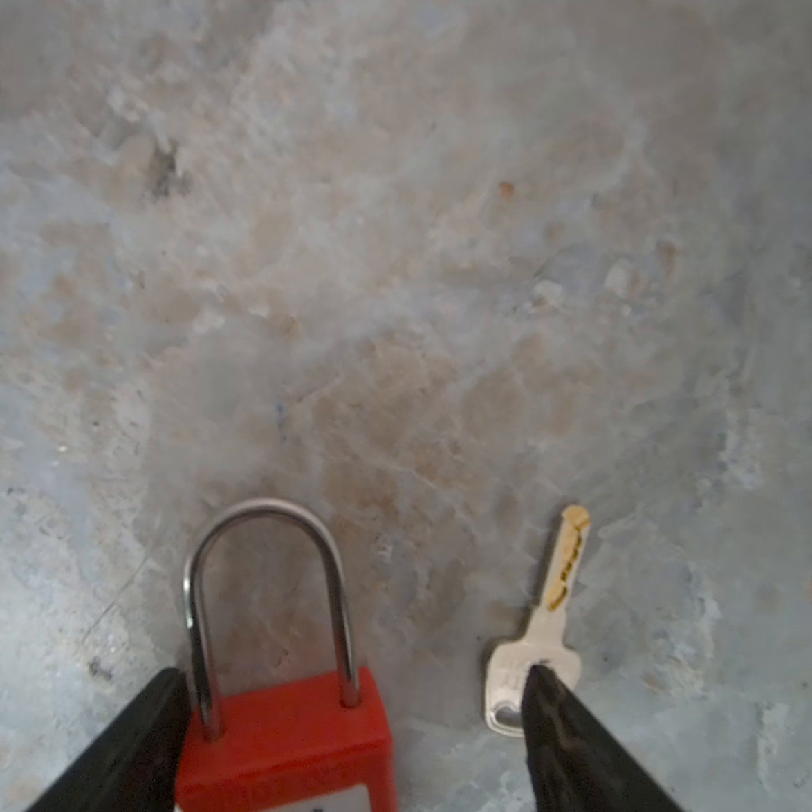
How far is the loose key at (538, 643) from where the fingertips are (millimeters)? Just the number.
49
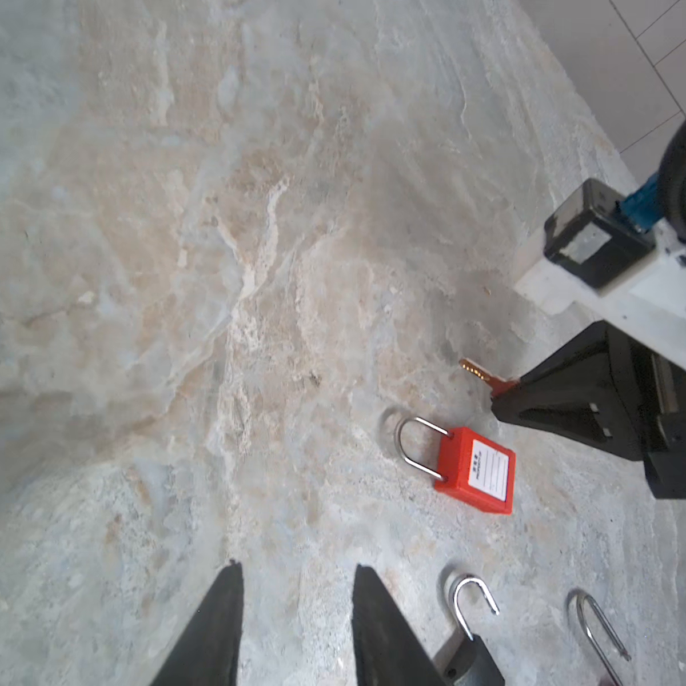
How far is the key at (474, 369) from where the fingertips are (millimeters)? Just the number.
236
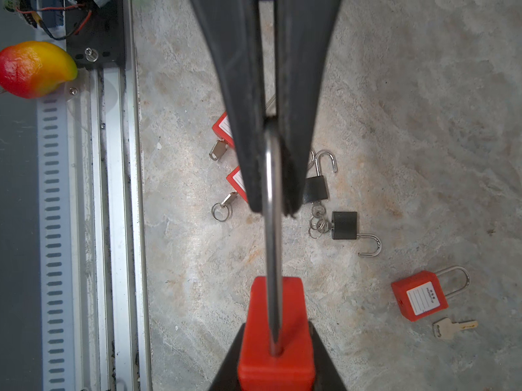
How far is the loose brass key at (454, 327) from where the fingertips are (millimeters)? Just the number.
292
